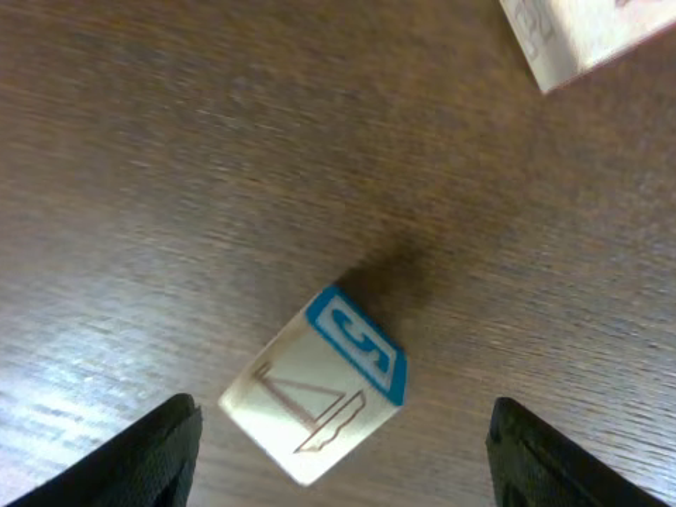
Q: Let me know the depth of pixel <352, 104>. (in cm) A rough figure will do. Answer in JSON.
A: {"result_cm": 12}
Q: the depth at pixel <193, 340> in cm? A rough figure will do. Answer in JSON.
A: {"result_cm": 14}
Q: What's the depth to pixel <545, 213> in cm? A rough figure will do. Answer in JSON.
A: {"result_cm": 12}
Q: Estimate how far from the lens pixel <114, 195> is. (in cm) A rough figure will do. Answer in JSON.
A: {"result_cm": 14}
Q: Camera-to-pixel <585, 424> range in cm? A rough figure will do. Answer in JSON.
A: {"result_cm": 12}
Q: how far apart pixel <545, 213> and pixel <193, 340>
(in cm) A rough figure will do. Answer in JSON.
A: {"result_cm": 11}
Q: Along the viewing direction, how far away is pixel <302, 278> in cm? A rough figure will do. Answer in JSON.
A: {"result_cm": 13}
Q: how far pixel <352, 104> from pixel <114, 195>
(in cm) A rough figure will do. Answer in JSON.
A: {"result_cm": 8}
